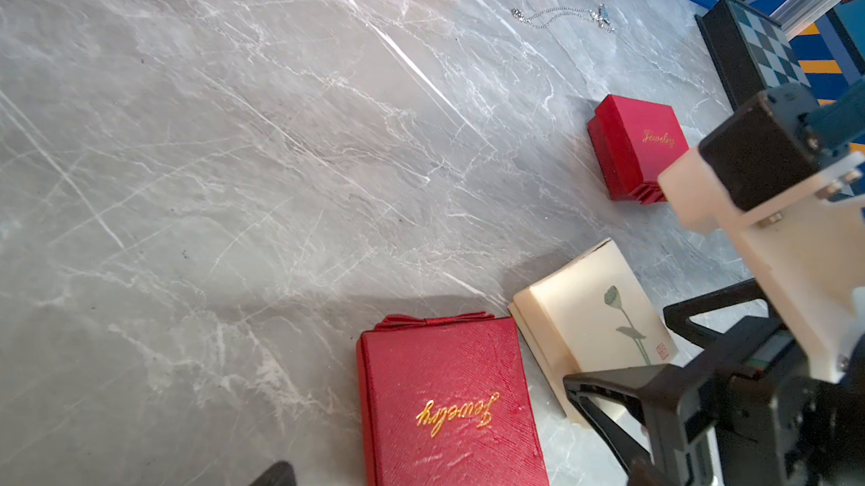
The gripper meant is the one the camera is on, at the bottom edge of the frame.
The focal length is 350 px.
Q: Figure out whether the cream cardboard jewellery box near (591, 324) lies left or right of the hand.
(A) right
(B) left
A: (A) right
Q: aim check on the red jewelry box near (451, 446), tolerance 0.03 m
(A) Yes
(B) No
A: (B) No
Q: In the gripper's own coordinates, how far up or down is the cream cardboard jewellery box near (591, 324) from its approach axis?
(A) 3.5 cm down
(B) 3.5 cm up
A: (A) 3.5 cm down
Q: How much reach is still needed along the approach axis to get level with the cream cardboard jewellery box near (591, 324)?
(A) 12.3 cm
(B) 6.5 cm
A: (A) 12.3 cm
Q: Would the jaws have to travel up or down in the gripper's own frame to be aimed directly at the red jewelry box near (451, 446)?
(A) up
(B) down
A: (B) down
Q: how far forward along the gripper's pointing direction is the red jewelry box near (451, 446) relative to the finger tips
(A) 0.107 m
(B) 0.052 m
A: (B) 0.052 m
